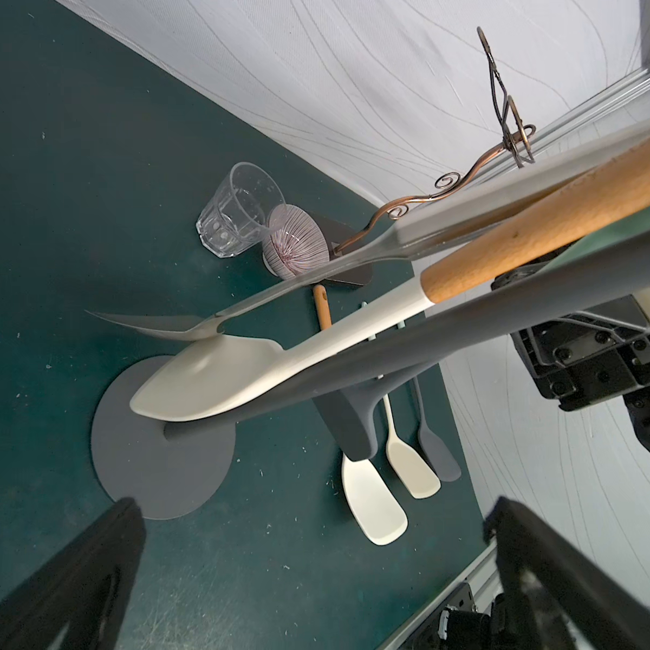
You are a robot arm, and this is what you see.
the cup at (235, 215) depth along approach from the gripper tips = 34.5 centimeters
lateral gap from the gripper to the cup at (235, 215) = Left: 9.2 centimeters
